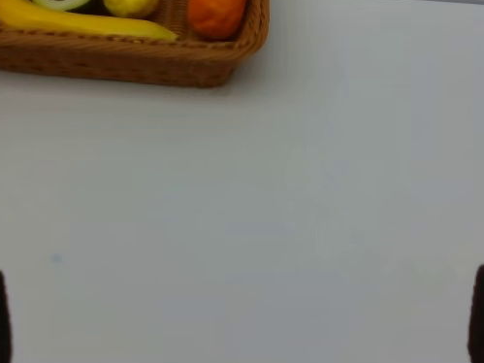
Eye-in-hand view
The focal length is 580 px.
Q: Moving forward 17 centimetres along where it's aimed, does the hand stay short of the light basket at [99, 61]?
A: yes
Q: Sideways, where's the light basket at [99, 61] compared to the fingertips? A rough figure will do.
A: left 12 centimetres
